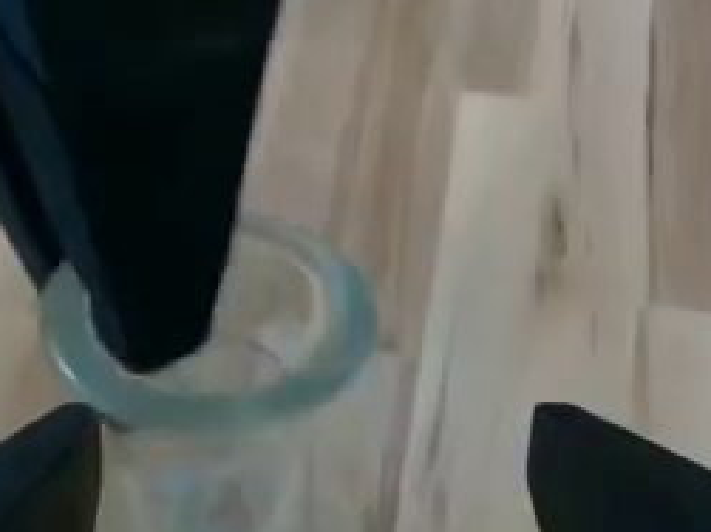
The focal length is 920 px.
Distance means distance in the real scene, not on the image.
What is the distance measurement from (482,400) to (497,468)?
0.03 meters

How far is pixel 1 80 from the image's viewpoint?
0.09m

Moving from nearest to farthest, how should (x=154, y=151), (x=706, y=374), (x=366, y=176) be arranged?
(x=154, y=151)
(x=706, y=374)
(x=366, y=176)

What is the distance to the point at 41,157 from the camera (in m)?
0.09

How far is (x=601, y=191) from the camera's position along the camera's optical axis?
1.459ft

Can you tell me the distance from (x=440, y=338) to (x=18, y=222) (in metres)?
0.32

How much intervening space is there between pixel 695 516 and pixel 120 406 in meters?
0.06

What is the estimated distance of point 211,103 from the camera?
97 mm

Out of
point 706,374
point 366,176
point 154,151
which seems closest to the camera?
point 154,151

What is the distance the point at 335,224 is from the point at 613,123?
14.4cm

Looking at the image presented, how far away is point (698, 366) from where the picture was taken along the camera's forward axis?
408 millimetres

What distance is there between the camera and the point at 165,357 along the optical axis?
4.14 inches

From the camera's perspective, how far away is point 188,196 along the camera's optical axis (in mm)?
99

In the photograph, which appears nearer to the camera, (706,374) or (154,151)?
(154,151)

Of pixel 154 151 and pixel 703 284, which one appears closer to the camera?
pixel 154 151

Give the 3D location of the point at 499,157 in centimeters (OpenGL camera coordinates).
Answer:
(6.7, 5.2, -45.3)

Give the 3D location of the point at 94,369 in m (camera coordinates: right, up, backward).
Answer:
(-0.031, -0.012, -0.104)

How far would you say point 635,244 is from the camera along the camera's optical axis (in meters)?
0.43

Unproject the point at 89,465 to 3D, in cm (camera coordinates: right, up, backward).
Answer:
(-2.9, -2.2, -9.6)

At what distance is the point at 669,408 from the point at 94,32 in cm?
35.9

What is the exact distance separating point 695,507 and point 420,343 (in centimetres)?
33.0

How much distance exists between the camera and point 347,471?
0.39 metres
